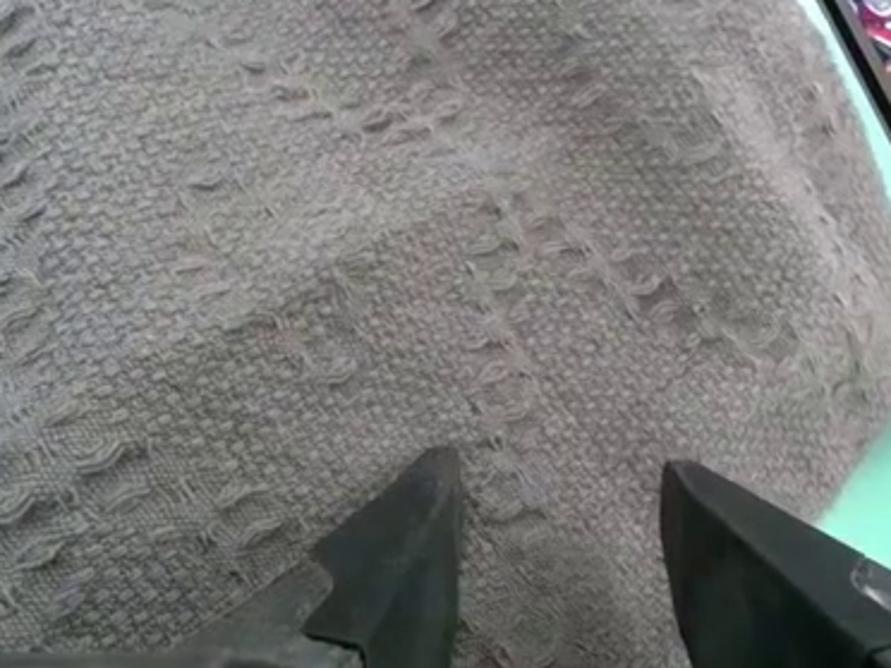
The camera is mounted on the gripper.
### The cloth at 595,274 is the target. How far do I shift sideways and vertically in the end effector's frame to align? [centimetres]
right: 0.8 centimetres / up: 2.5 centimetres

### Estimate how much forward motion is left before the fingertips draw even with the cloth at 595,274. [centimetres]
about 3.3 centimetres

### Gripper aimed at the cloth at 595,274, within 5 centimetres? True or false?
true

